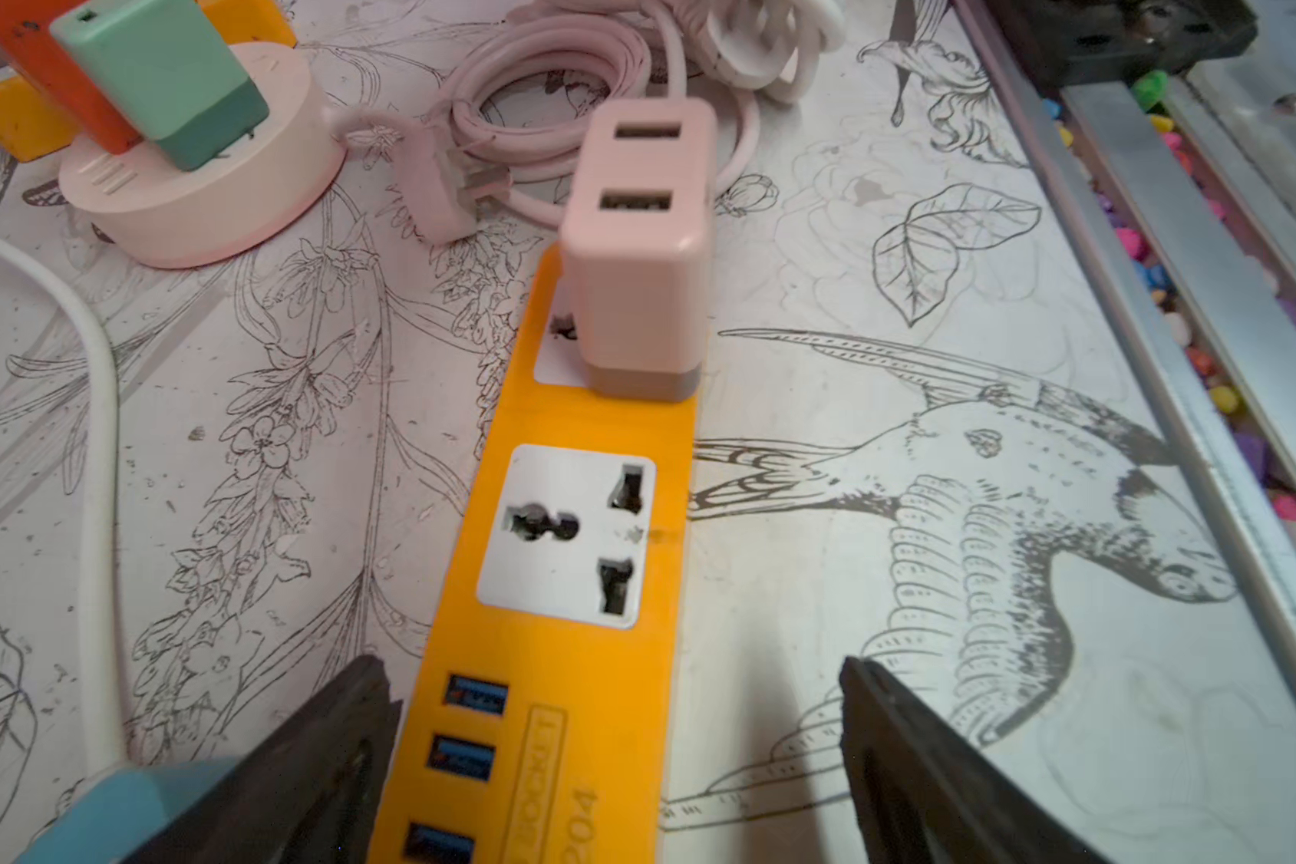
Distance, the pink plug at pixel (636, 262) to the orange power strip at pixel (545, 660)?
Straight-line distance, the pink plug at pixel (636, 262) to the orange power strip at pixel (545, 660): 0.084 m.
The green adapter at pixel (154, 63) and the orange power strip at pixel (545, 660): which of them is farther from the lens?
Measured from the camera, the farther of the green adapter at pixel (154, 63) and the orange power strip at pixel (545, 660) is the green adapter.
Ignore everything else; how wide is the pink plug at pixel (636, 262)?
For the pink plug at pixel (636, 262), the width is 0.033 m.
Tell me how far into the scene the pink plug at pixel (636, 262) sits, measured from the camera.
The z-distance from the camera to the pink plug at pixel (636, 262) is 0.109 m.
